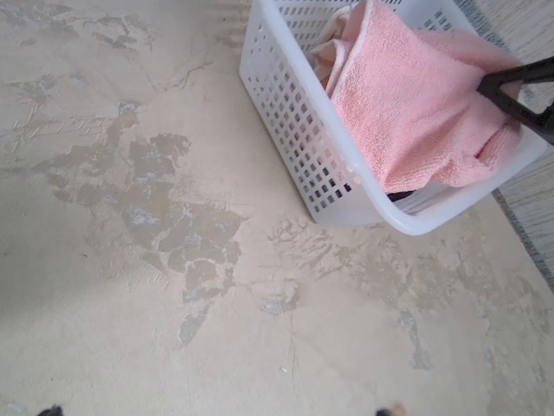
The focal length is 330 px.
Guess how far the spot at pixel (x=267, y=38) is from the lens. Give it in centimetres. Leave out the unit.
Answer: 29.9
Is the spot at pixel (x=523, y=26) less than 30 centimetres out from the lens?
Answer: no
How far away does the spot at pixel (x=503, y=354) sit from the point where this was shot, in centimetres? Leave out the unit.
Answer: 43.9
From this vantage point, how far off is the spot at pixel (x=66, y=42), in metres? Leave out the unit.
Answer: 0.271
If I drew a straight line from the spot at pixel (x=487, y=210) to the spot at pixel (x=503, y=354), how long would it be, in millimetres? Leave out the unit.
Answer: 201
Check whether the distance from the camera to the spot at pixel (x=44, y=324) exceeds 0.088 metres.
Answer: yes
